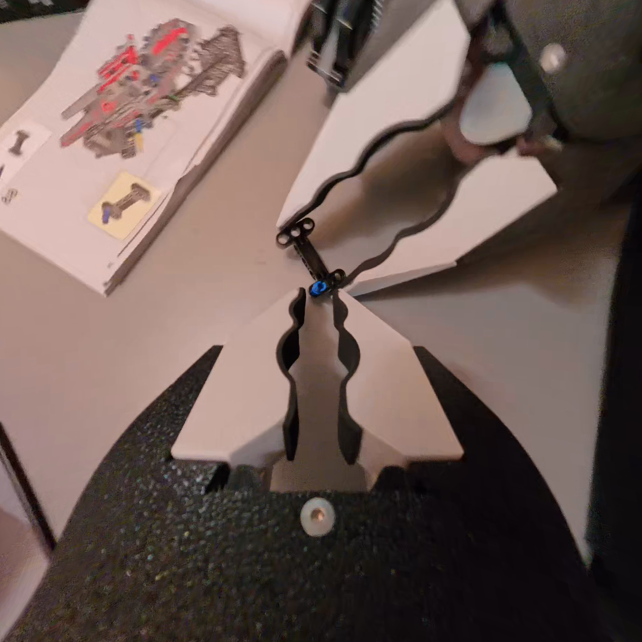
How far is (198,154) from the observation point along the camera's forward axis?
0.174 metres

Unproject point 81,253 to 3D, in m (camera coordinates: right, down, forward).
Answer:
(-0.139, -0.040, 0.165)

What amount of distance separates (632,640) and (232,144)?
0.320 m

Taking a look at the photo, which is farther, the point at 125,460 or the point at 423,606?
the point at 125,460

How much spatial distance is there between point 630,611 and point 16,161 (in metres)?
0.398

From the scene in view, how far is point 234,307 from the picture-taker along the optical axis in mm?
164

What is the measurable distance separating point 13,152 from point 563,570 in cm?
30.6

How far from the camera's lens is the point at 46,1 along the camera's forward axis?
19.5cm

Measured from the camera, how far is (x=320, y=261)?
0.159 meters

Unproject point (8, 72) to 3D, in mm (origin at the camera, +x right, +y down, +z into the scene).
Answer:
(-212, -169, 193)

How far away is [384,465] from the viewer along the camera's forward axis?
0.229 feet

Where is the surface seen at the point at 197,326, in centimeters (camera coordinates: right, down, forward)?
(-7.0, 0.3, 16.1)

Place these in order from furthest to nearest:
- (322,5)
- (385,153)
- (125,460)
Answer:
(385,153) → (322,5) → (125,460)

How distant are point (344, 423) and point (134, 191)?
0.187 meters

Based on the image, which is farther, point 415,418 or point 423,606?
point 415,418

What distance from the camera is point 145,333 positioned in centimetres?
16.0

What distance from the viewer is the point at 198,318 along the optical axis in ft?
0.532

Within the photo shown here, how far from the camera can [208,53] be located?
0.181 m

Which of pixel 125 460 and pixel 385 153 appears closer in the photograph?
pixel 125 460

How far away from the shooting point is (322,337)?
161mm

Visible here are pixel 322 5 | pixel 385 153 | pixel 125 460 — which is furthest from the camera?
pixel 385 153

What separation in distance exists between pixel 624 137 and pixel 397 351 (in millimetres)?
96

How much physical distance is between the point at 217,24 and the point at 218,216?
5.11 inches
